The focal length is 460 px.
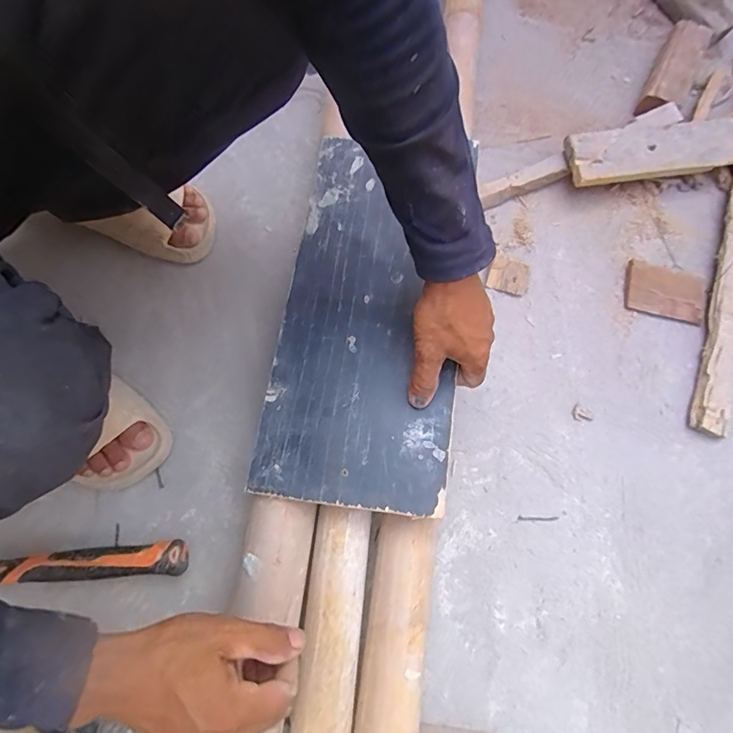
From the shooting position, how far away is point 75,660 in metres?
0.30

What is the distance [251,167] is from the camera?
732mm

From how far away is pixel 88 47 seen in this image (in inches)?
12.32

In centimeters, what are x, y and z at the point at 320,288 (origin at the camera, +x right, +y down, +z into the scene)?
(-5.4, -9.0, 53.7)

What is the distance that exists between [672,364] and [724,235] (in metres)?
0.22

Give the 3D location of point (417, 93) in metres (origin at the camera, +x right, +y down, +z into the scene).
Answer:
(0.033, -0.175, 0.294)

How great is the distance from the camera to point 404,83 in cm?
28.9

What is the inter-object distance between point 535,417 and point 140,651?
516 millimetres

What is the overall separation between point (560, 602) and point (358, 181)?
58.1cm

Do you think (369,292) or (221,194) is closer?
(369,292)

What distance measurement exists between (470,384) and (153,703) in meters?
0.36

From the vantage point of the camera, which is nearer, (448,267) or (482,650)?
(448,267)

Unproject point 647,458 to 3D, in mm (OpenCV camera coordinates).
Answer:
(381, 124, 632)

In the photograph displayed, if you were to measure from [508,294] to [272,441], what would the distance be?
407mm

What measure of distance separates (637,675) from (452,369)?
44.8 centimetres

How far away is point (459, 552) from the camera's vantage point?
23.20 inches

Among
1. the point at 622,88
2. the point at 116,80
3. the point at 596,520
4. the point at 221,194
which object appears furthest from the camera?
the point at 622,88

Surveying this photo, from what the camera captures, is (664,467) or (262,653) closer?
(262,653)

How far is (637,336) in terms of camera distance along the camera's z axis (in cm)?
68.2

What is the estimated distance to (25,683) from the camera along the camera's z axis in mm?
286

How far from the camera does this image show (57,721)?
0.959 ft

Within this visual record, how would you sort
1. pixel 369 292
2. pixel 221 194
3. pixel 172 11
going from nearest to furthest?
pixel 172 11 < pixel 369 292 < pixel 221 194

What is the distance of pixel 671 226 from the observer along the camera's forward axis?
73.0cm
